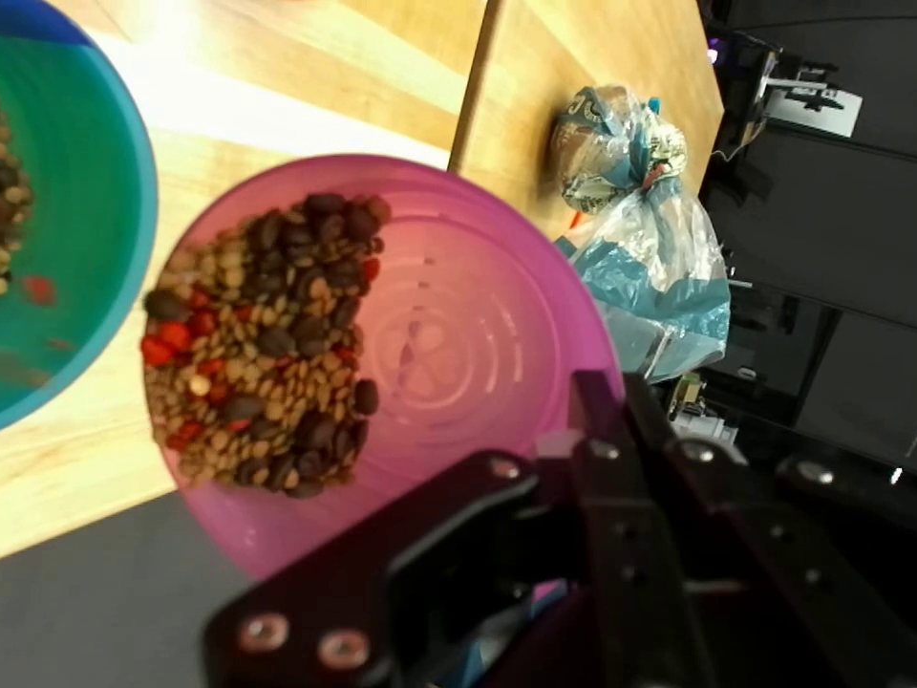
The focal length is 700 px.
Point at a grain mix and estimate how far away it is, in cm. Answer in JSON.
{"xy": [262, 402], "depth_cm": 17.6}
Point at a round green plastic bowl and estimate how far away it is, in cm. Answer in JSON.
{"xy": [79, 141], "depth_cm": 20.7}
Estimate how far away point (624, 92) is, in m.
0.65
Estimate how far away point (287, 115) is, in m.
0.34
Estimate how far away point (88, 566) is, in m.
0.31
